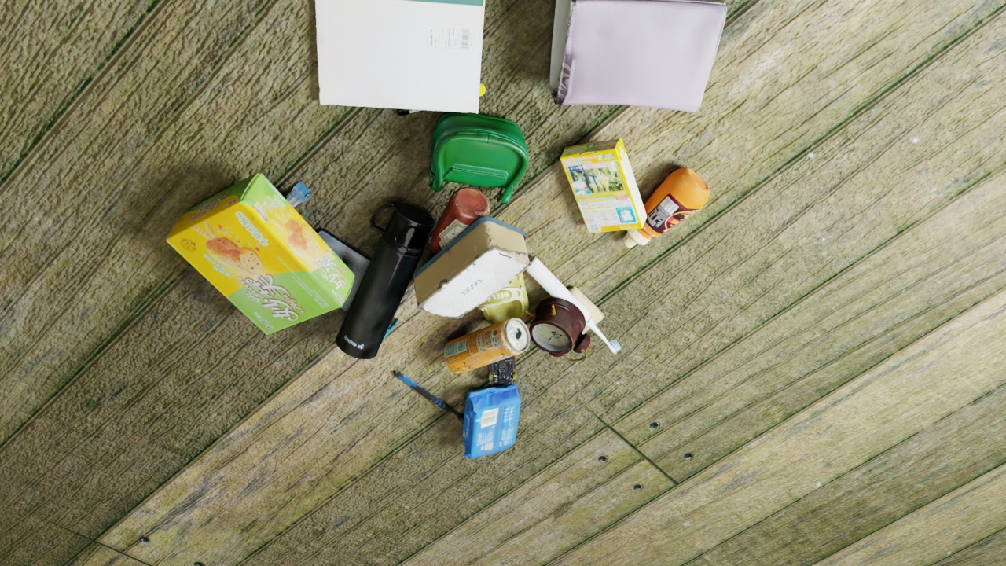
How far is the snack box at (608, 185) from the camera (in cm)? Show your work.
Opposite edges: (589, 143), (618, 231)
True size ≈ 13.4 cm
Apparent size = sqrt((618 - 589)^2 + (231 - 143)^2) = 93 px
Focal length ≈ 720 px
Depth = focal length * true size / apparent size = 720 * 13.4 / 93 = 103.7 cm
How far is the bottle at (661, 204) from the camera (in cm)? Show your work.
Opposite edges: (622, 241), (704, 182)
True size ≈ 15.2 cm
Apparent size = sqrt((704 - 622)^2 + (241 - 182)^2) = 101 px
Depth = focal length * true size / apparent size = 720 * 15.2 / 101 = 108.4 cm
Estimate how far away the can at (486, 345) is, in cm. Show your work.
Opposite edges: (444, 360), (529, 331)
True size ≈ 14.3 cm
Apparent size = sqrt((529 - 444)^2 + (360 - 331)^2) = 90 px
Depth = focal length * true size / apparent size = 720 * 14.3 / 90 = 114.4 cm
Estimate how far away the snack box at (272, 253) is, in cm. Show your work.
Opposite edges: (207, 199), (323, 314)
True size ≈ 23.2 cm
Apparent size = sqrt((323 - 207)^2 + (314 - 199)^2) = 163 px
Depth = focal length * true size / apparent size = 720 * 23.2 / 163 = 102.5 cm
